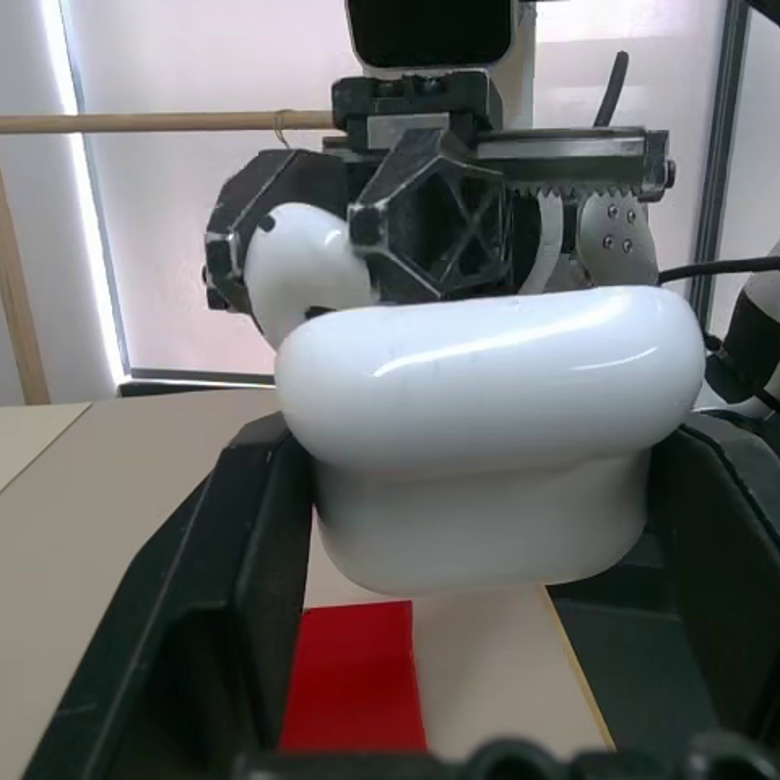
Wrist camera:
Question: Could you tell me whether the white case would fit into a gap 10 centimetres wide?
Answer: yep

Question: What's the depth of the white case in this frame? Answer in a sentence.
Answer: I'd say 7.6 centimetres.

